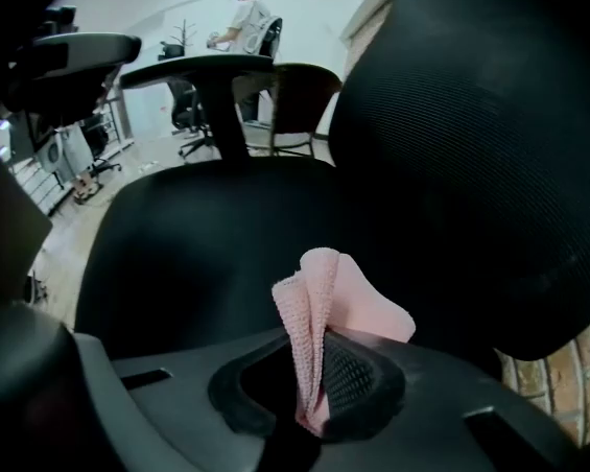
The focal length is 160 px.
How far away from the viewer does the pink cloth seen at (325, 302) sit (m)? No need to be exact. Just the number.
0.10
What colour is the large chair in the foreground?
The large chair in the foreground is black.
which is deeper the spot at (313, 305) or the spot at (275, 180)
spot at (275, 180)
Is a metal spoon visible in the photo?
No, it is not.
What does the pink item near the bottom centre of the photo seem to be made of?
It seems to be made of soft, textured fabric.
